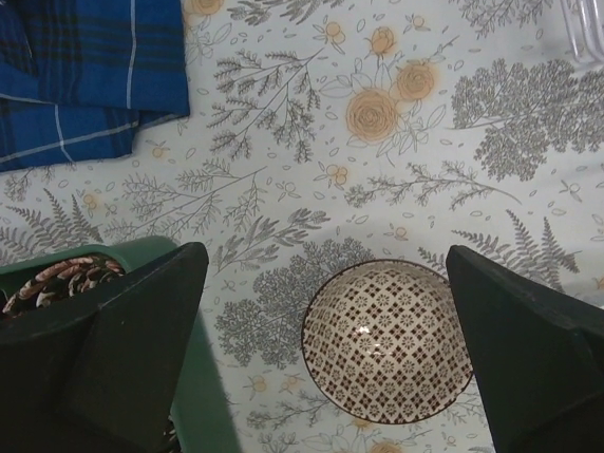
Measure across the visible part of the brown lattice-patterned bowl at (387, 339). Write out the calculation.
Real span ≈ 11.5 cm
Edge pixels: (360, 264), (405, 424)
Span in pixels = sqrt((405 - 360)^2 + (424 - 264)^2) = 166 px
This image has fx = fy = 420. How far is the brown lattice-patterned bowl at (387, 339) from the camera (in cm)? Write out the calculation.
Depth = focal length * real span / span in pixels = 420 * 11.5 / 166 = 29.1 cm
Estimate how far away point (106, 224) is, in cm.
35.9
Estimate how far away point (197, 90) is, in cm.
33.4
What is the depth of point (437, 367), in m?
0.276
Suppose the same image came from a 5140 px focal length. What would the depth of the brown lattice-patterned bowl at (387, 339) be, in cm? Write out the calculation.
Depth = focal length * real span / span in pixels = 5140 * 11.5 / 166 = 356.1 cm
